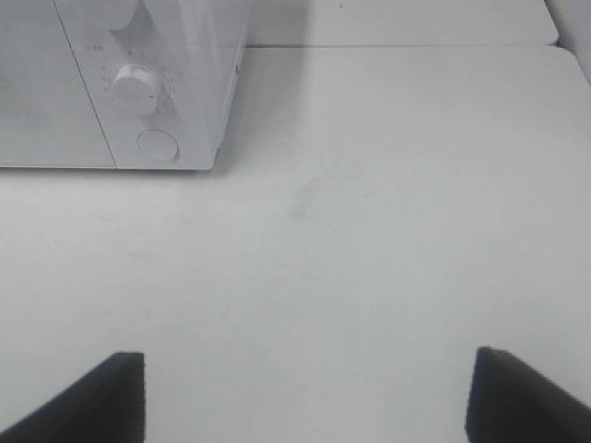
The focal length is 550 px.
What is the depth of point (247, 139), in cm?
58.3
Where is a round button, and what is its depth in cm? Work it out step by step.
Position in the image: (155, 144)
Edges: (138, 145), (177, 145)
Size in pixels = 177 - 138 = 39 px
Physical size ≈ 3.6 cm
Depth = focal length · physical size / size in pixels = 550 · 3.6 / 39 = 50.8 cm
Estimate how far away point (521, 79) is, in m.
0.643
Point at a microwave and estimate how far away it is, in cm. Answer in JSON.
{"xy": [92, 84], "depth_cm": 46.2}
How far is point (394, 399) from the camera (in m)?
0.384
